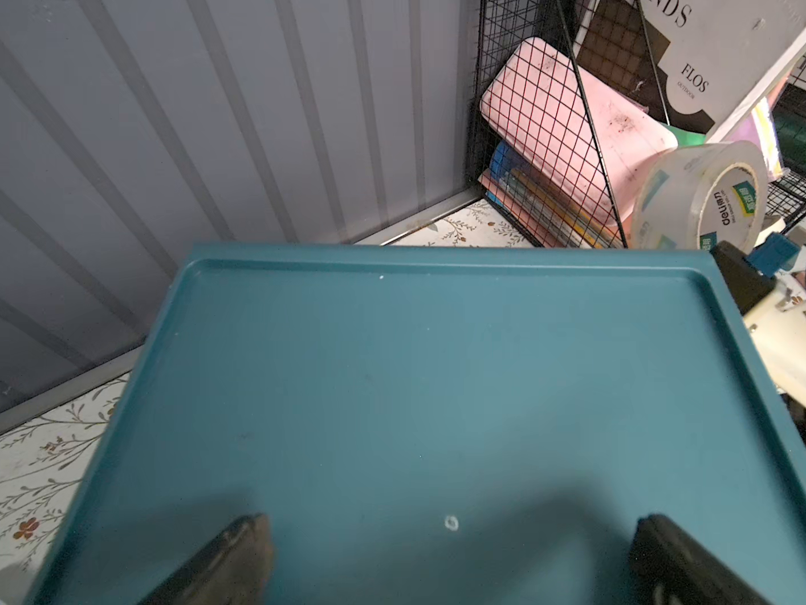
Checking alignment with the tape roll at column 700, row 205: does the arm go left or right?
right
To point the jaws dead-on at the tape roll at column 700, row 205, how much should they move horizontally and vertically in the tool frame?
The gripper should go 19.2 centimeters right and 2.7 centimeters up.
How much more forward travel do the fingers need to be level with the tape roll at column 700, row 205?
I'd say 23.1 centimeters.
